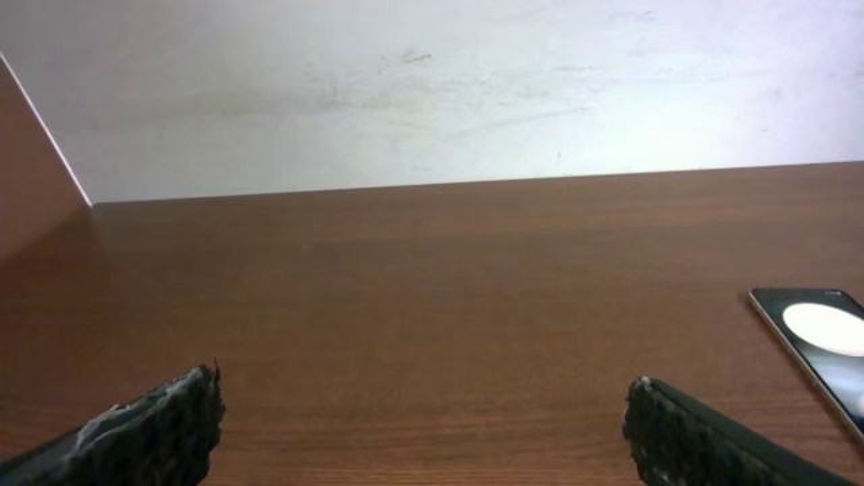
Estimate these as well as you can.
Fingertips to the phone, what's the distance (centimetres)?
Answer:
38.3 centimetres
